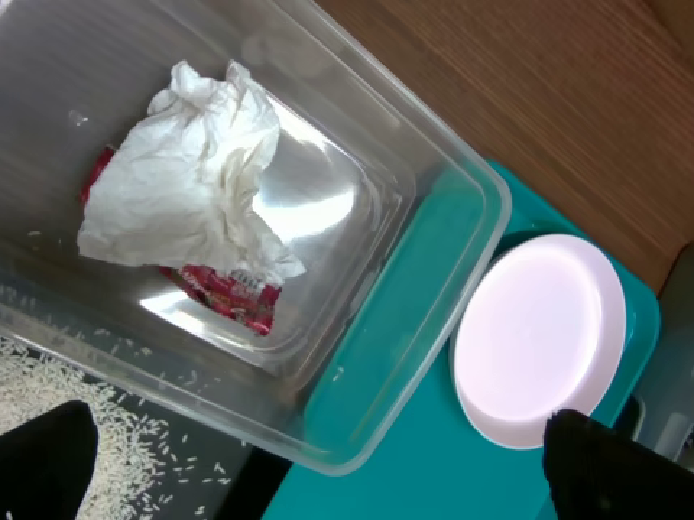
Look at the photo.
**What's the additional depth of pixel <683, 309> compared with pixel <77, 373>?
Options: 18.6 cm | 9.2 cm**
18.6 cm

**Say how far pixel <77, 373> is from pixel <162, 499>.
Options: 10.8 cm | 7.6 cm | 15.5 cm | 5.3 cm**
10.8 cm

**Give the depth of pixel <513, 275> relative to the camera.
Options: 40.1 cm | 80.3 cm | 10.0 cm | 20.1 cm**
40.1 cm

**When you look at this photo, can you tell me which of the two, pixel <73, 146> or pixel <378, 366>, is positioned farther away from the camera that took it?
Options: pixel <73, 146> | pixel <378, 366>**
pixel <378, 366>

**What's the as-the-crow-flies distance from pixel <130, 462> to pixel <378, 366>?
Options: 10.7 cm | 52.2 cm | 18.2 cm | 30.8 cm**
18.2 cm

